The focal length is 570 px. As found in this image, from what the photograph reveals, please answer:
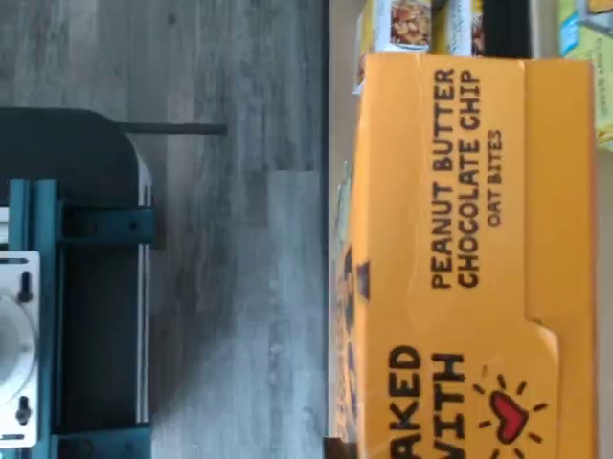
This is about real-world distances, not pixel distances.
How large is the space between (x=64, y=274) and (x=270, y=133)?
503 millimetres

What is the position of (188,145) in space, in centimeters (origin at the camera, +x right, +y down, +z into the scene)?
(-22.0, -16.4, 100.6)

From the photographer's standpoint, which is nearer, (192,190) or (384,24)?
(384,24)

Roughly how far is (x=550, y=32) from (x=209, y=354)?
783 millimetres

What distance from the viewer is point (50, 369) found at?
56.5 centimetres

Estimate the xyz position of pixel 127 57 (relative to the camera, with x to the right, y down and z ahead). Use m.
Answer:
(-0.324, -0.316, 1.009)

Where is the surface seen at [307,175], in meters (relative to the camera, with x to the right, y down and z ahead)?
(-0.012, -0.116, 1.035)

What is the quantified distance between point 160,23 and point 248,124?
0.770 ft

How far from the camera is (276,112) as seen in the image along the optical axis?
1038 mm

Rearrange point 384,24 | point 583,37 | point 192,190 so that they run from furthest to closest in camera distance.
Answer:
point 192,190 → point 384,24 → point 583,37

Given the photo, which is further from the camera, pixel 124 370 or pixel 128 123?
pixel 128 123

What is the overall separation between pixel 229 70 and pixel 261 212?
262 millimetres

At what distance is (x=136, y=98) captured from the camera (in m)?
1.003

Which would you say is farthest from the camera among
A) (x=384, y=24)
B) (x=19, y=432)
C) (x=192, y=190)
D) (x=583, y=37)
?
(x=192, y=190)

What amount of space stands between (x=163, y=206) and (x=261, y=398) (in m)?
0.366

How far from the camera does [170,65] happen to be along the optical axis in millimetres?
1019

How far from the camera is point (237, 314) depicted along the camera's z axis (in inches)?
38.83

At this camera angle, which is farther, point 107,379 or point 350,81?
point 350,81

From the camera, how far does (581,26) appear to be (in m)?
0.295

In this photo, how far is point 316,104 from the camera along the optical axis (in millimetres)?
1052

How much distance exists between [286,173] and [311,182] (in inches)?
1.86

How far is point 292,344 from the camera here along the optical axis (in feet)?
3.266

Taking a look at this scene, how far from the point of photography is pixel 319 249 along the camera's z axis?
1023 millimetres
